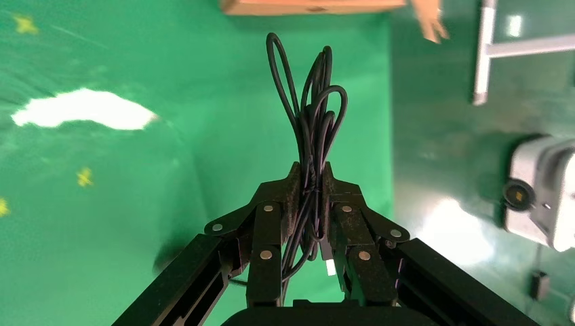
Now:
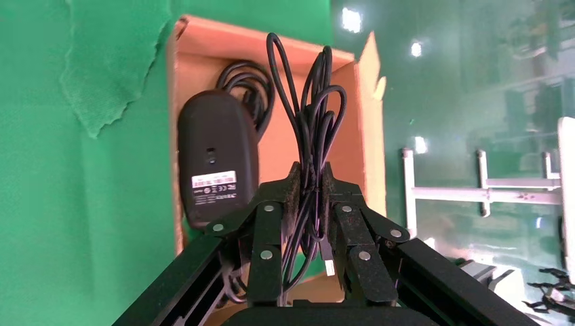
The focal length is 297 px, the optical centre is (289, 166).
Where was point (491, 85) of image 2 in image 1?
out of view
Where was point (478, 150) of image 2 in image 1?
out of view
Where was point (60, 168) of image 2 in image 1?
out of view
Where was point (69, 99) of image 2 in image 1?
out of view
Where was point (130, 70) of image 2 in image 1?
out of view
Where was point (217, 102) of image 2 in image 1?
out of view
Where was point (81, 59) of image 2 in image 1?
out of view
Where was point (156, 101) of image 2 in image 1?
out of view
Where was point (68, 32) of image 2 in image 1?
out of view
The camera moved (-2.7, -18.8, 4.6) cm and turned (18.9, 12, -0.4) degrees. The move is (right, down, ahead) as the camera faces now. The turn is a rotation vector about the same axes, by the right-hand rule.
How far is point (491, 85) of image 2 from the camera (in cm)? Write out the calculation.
In image 1: out of view, so can't triangulate
Depth by eye ~ 193.6 cm
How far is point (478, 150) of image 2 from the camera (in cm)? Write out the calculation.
In image 1: out of view, so can't triangulate
Depth by eye ~ 181.4 cm
